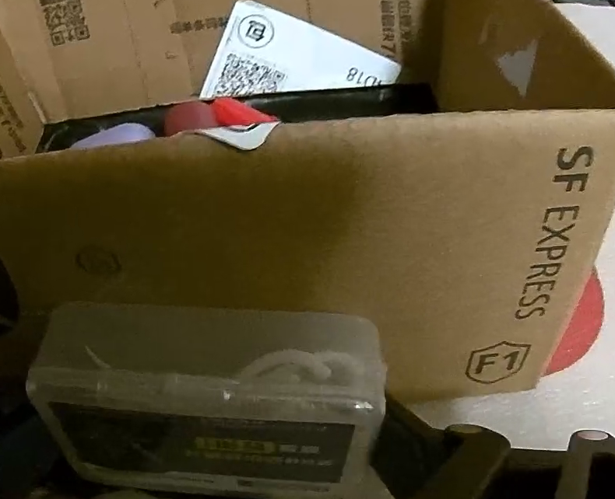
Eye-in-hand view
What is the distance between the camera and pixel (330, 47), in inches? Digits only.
9.3

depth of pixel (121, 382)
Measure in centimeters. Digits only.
9.9

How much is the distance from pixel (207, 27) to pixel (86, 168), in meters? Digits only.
0.153

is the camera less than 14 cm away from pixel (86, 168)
Yes

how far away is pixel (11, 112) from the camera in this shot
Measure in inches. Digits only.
8.8

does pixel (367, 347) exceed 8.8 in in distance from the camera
No

